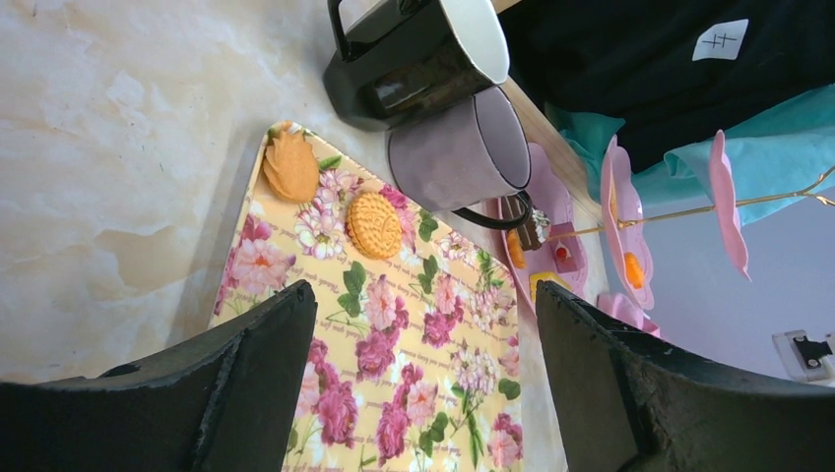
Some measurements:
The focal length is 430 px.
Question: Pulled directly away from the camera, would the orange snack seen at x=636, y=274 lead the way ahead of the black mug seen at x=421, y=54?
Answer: Yes.

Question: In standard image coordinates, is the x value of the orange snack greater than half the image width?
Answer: Yes.

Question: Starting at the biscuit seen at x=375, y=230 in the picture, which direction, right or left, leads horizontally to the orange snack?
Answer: Right.

